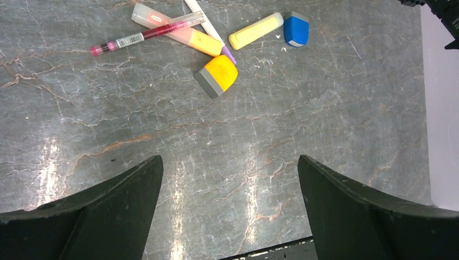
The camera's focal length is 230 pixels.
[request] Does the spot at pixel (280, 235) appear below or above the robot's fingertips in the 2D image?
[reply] Below.
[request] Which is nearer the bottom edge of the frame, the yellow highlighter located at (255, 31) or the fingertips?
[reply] The fingertips.
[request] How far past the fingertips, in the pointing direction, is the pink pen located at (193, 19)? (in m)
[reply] 0.214 meters.
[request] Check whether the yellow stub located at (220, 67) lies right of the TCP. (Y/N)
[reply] N.
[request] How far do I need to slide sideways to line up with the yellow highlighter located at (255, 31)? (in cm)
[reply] Right: 3.9 centimeters.
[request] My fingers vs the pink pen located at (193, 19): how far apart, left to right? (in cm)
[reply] Left: 4.6 centimeters.
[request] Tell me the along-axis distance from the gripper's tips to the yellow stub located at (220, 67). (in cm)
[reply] 18.8 centimeters.
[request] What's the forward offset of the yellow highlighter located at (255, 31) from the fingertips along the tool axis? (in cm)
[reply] 26.6 centimeters.
